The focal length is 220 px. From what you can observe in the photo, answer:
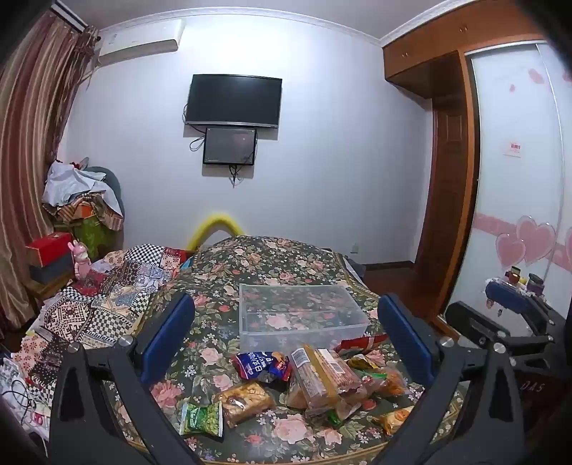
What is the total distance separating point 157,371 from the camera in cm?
6.4

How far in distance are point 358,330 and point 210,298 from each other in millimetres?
365

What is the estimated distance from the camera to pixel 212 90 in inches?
54.18

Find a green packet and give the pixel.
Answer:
[202,418]

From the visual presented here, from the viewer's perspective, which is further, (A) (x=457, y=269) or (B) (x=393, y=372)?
(A) (x=457, y=269)

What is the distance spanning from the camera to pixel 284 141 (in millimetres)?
1689

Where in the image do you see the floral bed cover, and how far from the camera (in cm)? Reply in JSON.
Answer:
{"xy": [272, 258], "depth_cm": 91.6}

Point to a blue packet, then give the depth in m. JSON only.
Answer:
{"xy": [262, 365], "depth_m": 0.298}

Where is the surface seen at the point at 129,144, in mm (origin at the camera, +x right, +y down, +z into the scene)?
(-1307, -722, 1377)

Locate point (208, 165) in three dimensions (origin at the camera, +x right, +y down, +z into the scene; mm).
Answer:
(-618, -519, 1606)

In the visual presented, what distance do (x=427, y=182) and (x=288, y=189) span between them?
1.614 meters

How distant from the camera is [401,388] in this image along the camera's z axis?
25.8cm

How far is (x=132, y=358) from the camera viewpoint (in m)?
0.058

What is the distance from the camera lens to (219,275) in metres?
0.696

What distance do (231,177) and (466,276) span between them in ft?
6.140

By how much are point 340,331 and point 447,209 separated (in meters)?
2.115

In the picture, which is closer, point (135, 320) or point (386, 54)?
point (135, 320)

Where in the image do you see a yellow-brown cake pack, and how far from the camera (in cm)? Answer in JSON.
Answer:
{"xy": [245, 401], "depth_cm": 24.1}

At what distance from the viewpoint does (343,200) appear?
195.5 centimetres

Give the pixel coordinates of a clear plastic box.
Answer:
[304,314]

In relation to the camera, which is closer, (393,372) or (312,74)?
(393,372)

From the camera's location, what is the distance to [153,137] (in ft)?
4.665

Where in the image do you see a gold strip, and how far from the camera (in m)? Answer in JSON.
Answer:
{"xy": [324, 378], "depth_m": 0.245}
